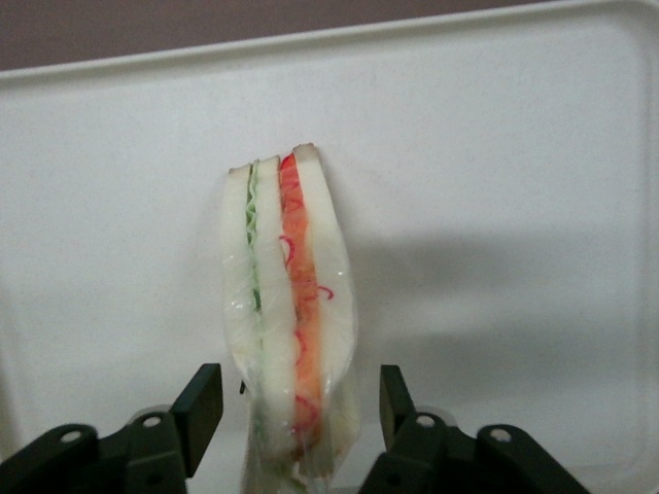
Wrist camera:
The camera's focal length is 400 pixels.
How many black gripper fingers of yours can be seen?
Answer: Two fingers
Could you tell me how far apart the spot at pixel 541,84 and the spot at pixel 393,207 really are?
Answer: About 9 cm.
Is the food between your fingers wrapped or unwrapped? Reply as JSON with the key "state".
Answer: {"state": "wrapped"}
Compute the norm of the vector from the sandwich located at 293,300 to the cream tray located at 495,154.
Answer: About 13 cm.
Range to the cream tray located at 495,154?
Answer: About 20 cm.
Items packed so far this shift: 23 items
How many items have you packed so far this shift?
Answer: I have packed 23 items so far this shift.
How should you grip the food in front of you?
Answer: Gently, without squashing it
